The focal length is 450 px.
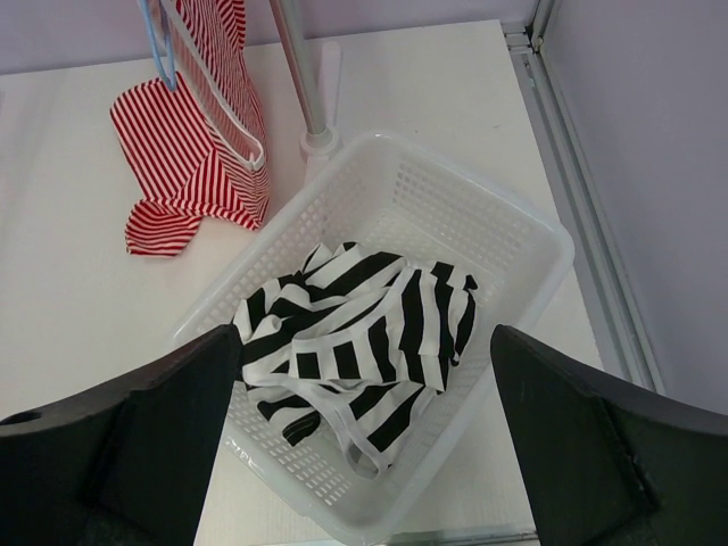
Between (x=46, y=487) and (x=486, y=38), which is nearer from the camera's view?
(x=46, y=487)

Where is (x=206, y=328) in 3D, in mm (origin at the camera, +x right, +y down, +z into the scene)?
(-157, 49, 429)

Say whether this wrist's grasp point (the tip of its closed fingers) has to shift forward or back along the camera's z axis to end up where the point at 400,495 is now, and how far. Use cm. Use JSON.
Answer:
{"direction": "forward", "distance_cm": 20.1}

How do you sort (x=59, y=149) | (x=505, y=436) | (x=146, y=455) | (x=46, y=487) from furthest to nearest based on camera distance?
1. (x=59, y=149)
2. (x=505, y=436)
3. (x=146, y=455)
4. (x=46, y=487)

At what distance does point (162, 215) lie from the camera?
572 mm

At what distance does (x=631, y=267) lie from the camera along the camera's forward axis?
1.784 ft

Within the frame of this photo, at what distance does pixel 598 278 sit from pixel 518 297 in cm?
14.9

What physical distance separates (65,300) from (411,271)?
42.9 centimetres

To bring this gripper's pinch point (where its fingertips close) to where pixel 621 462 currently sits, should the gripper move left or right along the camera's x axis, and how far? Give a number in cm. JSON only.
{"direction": "right", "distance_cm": 4.5}

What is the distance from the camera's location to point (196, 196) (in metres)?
0.578

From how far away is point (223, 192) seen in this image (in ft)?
1.923

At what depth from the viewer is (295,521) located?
43.6 centimetres

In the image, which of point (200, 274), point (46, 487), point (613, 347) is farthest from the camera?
point (200, 274)

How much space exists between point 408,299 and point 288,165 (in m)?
0.282

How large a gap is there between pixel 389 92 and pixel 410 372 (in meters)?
0.422

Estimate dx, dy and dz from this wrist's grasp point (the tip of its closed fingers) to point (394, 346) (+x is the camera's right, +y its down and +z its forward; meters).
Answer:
(0.026, 0.046, 0.279)

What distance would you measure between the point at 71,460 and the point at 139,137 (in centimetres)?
66.8

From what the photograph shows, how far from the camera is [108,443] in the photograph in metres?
0.076

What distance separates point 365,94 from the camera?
0.653 meters

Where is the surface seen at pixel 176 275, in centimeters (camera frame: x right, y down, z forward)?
(-23.9, -0.3, 55.3)

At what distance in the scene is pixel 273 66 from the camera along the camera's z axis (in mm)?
685

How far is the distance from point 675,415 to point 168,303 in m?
0.549

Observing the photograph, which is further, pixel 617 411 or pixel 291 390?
pixel 291 390

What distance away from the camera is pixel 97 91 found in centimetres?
68.8

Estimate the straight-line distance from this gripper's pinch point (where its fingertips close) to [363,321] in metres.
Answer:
0.287

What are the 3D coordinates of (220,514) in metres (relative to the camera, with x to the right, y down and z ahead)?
(-0.149, 0.237, 0.442)

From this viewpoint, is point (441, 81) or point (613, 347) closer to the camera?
point (613, 347)
